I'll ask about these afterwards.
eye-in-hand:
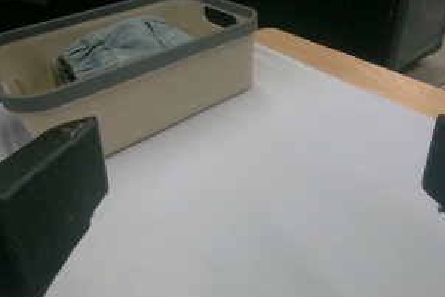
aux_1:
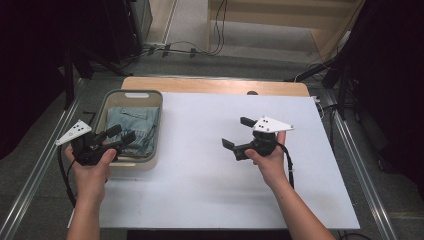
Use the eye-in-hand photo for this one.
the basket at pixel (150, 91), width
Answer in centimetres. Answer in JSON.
{"result_cm": 24.2}
